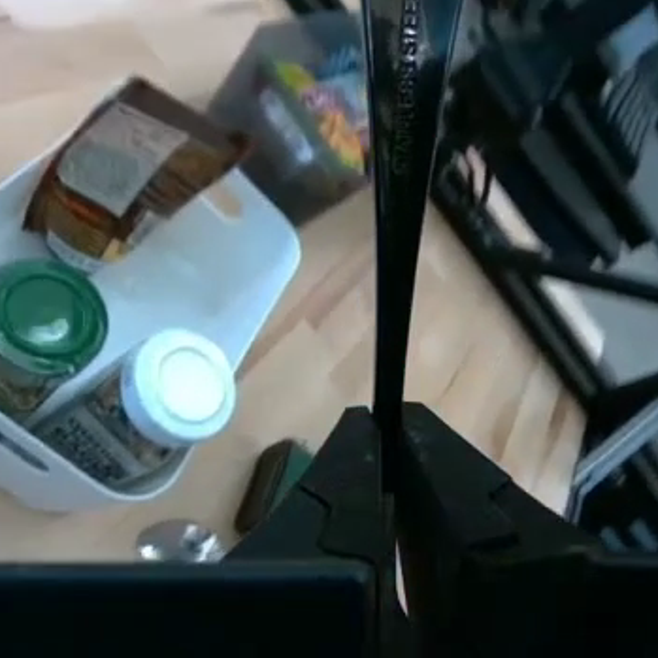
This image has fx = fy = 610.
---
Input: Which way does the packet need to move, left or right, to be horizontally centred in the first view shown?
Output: right
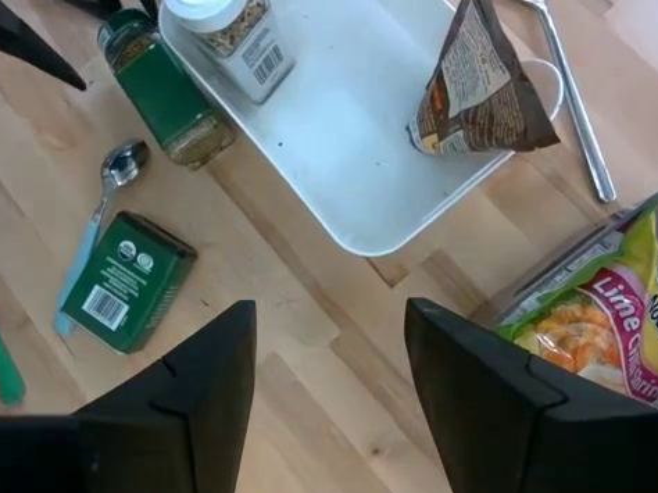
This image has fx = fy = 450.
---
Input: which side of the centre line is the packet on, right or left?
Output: right
